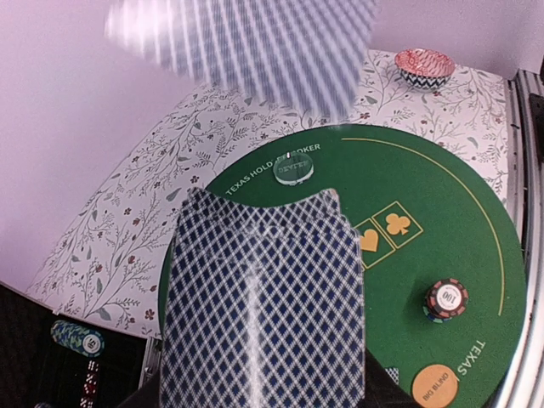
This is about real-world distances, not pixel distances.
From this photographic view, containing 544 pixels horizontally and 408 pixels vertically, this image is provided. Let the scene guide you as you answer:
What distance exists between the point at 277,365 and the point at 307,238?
0.125 ft

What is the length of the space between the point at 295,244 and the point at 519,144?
528 mm

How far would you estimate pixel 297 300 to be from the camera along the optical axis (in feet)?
0.247

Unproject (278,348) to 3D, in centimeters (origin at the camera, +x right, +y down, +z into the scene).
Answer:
(0.2, 3.8, 6.8)

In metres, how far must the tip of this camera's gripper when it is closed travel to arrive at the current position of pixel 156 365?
0.286

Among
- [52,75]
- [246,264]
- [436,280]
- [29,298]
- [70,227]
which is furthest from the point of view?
[70,227]

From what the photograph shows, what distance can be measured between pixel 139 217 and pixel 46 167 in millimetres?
227

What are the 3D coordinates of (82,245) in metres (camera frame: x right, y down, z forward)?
(-0.356, 0.085, 0.469)

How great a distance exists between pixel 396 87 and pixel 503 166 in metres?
0.258

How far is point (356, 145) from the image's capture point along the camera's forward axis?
0.432 metres

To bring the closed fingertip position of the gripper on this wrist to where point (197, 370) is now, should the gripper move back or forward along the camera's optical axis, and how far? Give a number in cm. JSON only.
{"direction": "back", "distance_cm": 3.1}

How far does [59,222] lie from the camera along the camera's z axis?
1.615 ft

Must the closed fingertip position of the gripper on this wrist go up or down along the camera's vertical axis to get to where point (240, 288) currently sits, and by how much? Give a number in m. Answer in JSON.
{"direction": "up", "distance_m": 0.028}

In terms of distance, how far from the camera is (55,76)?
403 millimetres

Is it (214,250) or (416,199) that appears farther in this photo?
(416,199)

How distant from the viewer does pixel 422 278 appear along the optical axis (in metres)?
0.289

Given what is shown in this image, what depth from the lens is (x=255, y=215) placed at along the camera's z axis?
0.302 feet

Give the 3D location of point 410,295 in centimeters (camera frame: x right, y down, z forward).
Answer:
(15.5, 10.4, 28.3)

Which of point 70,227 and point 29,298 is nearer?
point 29,298

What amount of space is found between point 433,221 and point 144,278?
40.5cm

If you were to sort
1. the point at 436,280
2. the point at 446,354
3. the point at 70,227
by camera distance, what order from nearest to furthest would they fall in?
the point at 446,354 → the point at 436,280 → the point at 70,227

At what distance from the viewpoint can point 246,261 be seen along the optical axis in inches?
3.20

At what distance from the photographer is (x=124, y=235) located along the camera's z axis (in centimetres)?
45.2

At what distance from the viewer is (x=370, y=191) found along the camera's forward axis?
37.7cm

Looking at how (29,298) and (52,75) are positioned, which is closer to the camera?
(29,298)

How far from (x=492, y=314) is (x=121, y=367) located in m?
0.450

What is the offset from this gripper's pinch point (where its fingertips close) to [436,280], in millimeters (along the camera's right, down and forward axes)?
(188, 38, 189)
